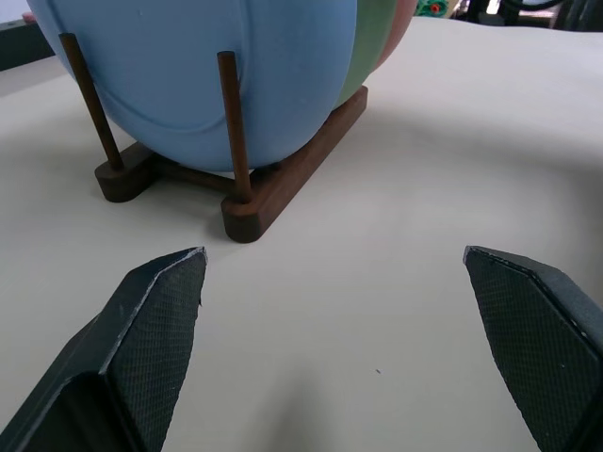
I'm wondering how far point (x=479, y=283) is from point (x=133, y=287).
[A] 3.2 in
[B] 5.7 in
A

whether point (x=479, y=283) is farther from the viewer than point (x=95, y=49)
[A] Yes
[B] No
B

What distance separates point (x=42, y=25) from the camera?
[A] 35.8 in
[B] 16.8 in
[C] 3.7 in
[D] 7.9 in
D

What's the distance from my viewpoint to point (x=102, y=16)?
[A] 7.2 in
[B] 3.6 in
A

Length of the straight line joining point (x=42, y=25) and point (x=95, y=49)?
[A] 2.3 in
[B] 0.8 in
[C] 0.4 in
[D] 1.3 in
D

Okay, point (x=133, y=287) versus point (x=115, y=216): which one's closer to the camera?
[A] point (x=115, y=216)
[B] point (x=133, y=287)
B

